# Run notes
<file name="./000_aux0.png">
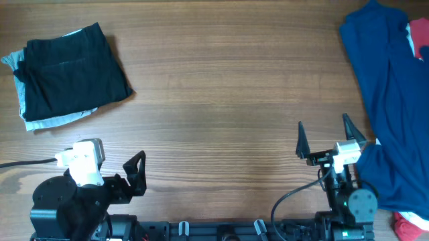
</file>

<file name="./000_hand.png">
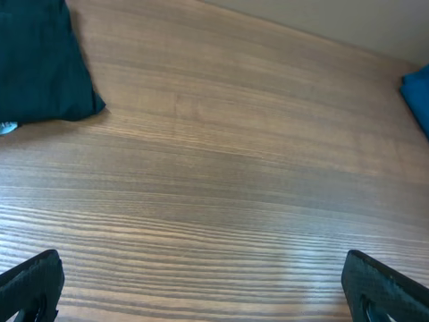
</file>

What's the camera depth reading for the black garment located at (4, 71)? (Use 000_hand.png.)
Around 0.335 meters.
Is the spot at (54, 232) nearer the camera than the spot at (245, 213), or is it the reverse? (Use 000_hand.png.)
Going with the spot at (54, 232).
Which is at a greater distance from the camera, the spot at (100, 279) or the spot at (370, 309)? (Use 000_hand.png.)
That would be the spot at (100, 279).
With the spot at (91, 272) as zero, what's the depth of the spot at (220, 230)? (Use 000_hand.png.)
0.077 meters.
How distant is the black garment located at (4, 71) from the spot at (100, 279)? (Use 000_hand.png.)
0.271 meters or so.
